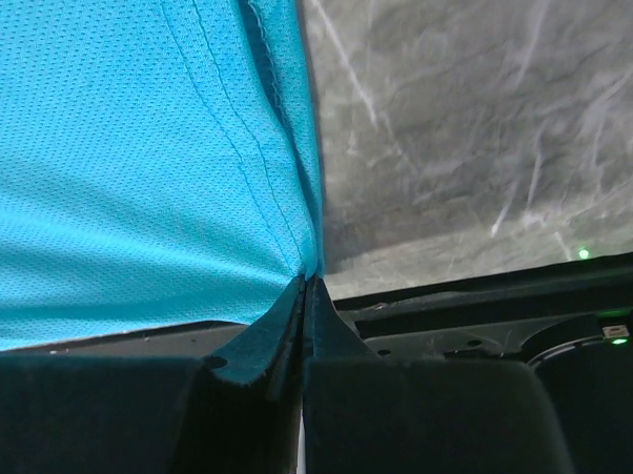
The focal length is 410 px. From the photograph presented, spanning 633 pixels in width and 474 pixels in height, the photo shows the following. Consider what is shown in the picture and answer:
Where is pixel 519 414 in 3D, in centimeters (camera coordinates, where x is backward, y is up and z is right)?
(-3.1, -1.3, 1.5)

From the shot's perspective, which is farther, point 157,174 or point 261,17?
point 157,174

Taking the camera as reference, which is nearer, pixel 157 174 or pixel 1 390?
pixel 1 390

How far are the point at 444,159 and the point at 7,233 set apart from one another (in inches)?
6.24

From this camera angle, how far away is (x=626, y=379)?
13.5cm

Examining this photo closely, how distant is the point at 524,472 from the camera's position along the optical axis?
0.092 ft

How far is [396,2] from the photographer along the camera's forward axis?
0.084 m

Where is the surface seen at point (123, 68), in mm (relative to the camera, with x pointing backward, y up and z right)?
(-101, 41, -47)

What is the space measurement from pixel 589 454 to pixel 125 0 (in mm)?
184

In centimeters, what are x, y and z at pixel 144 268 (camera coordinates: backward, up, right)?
(-16.2, -1.2, -6.7)

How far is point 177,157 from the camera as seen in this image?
0.119 meters

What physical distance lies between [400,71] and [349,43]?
0.045 ft

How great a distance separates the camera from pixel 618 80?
9.2cm

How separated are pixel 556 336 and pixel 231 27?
154 mm

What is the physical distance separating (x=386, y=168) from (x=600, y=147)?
0.056 metres

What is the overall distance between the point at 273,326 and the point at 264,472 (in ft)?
0.122

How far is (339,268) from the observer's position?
0.160 metres

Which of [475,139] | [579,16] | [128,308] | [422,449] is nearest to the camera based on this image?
[422,449]

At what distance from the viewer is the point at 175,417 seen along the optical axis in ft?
0.103

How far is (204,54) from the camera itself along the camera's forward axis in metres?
0.096

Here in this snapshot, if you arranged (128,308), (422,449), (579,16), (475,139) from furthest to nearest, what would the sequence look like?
(128,308) → (475,139) → (579,16) → (422,449)

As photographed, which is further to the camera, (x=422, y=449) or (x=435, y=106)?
(x=435, y=106)

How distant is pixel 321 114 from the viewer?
107mm
